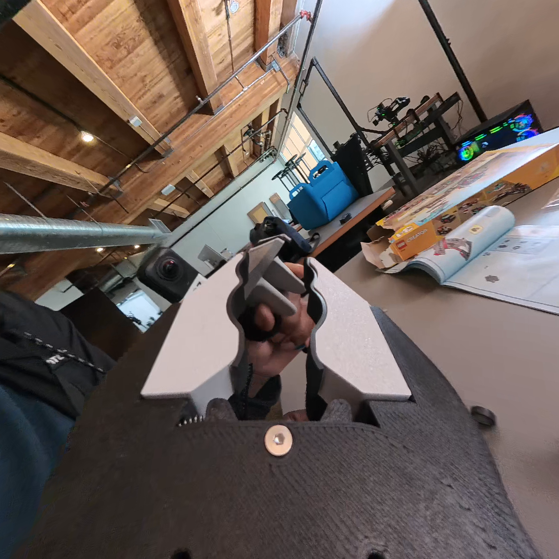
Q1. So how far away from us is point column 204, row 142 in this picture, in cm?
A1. Looks like 442.6 cm.

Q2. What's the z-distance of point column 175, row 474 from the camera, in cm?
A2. 4.5 cm.

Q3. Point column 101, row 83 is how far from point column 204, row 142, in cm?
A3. They're about 212.7 cm apart.

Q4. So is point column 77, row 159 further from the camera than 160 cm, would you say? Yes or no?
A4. Yes

